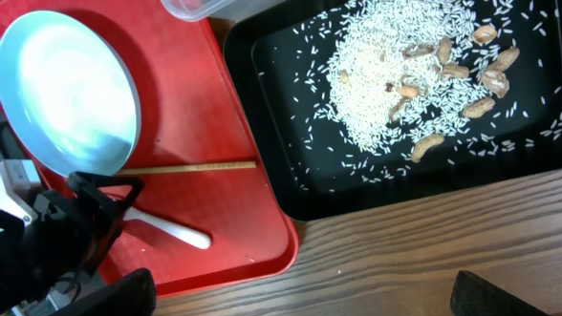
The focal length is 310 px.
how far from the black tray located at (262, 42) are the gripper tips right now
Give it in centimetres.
25.4 centimetres in a straight line.
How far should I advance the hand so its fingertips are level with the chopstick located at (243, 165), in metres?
Close to 0.236 metres.
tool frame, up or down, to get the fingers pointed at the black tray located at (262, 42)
Move up.
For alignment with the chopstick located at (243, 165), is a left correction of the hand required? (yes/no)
Yes.
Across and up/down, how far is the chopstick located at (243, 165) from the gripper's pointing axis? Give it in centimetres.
It's 6.6 centimetres to the left and 6.3 centimetres down in the gripper's frame.
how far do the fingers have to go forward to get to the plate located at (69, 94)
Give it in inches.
About 11.3 inches, forward only.
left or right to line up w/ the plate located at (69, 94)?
Confirmed: left.
